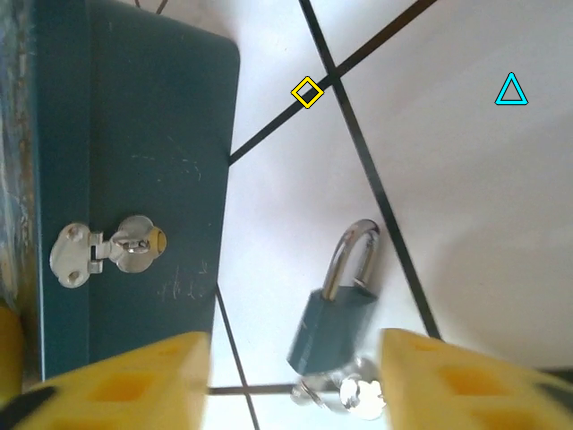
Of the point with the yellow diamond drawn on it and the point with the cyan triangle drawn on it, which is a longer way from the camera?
the point with the yellow diamond drawn on it
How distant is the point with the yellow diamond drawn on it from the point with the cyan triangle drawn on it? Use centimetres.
6 cm
